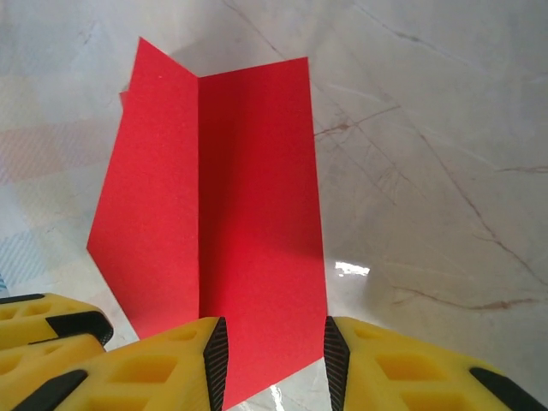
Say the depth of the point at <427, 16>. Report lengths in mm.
65 millimeters.
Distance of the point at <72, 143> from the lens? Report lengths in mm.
190 millimeters.
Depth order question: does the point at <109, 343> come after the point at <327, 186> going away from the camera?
Yes.
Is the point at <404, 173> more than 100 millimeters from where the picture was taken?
No.
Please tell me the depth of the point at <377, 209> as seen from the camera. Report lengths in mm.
85 millimeters.
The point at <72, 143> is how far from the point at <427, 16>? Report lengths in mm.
190 millimeters.
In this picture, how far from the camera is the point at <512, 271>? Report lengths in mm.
70 millimeters.
